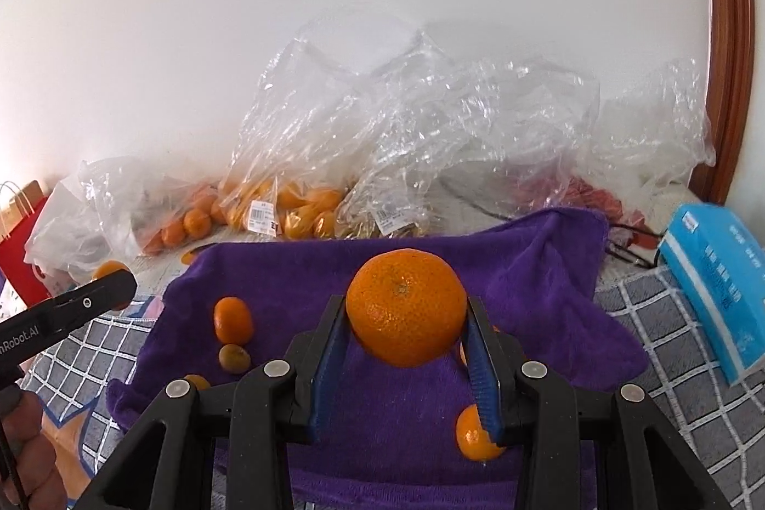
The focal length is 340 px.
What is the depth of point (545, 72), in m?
0.192
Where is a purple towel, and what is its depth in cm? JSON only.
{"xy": [388, 453], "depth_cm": 17.0}
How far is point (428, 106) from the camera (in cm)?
27.1
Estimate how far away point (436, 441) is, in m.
0.174
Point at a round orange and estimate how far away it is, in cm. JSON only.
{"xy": [406, 300], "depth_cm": 10.1}
